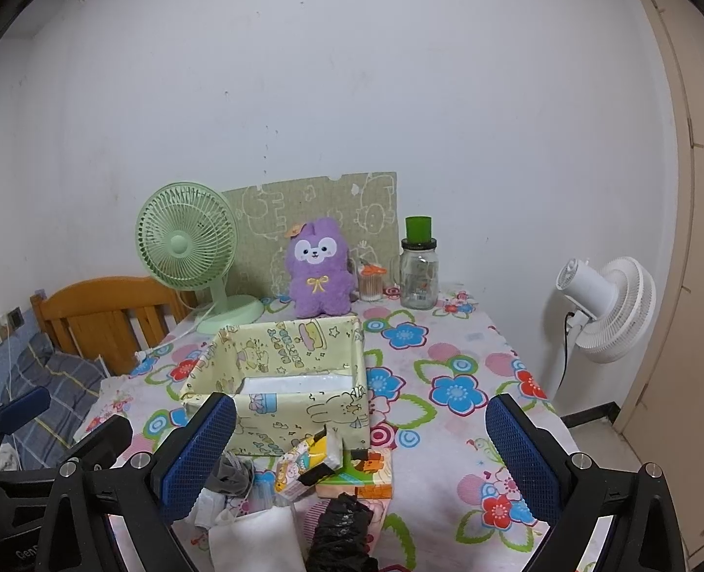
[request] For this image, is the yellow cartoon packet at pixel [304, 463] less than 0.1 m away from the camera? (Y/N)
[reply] N.
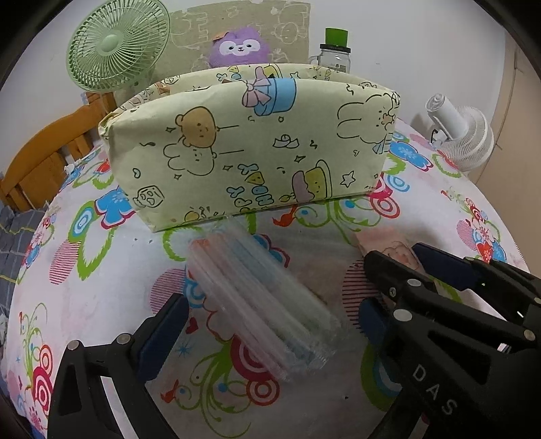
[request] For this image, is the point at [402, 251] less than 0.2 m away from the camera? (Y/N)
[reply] Y.
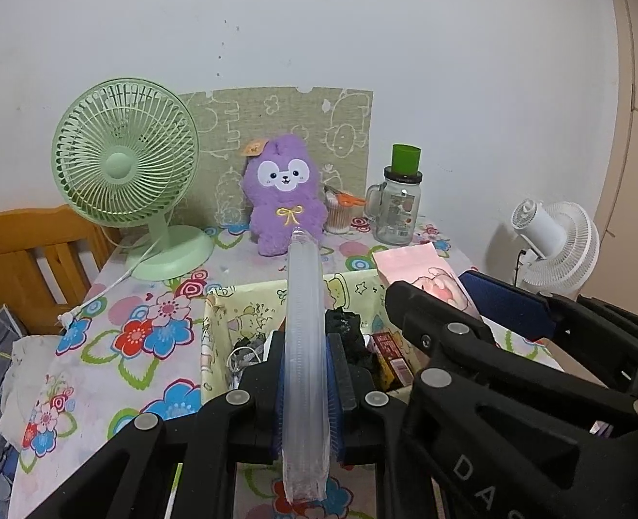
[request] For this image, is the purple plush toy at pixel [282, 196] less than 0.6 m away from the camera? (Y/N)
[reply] Y.
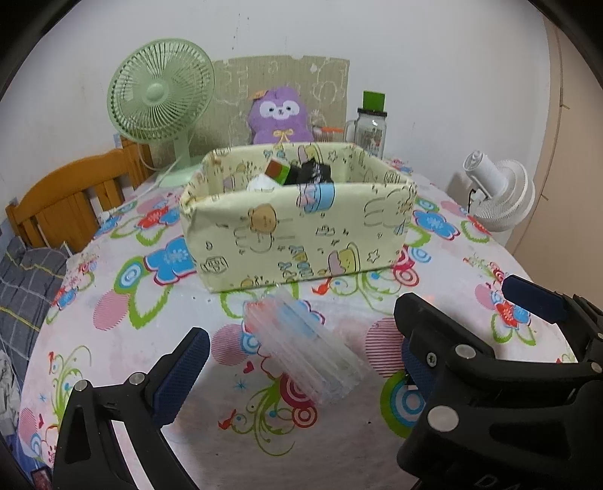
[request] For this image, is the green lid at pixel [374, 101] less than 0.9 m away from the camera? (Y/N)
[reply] Y.
